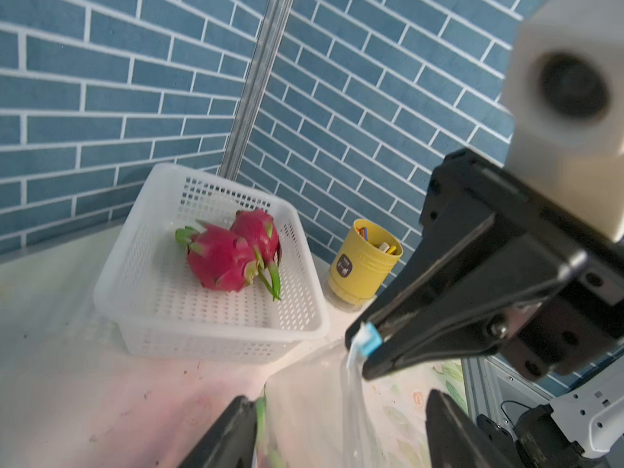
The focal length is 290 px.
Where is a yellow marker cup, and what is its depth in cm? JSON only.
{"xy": [362, 265], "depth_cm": 55.3}
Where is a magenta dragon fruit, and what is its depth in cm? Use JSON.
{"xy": [224, 260], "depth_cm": 42.4}
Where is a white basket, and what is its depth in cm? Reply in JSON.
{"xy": [155, 276], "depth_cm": 44.6}
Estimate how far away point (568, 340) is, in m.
0.12
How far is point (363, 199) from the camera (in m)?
0.70
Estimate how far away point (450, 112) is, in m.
0.58
